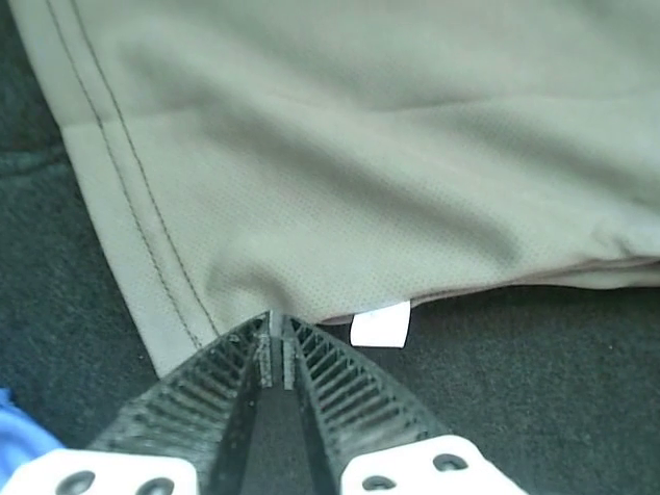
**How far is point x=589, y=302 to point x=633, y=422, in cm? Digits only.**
4.6

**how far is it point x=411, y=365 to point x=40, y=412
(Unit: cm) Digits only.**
14.0

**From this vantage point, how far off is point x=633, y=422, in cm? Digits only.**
17.4

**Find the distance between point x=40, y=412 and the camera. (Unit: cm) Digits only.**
17.5

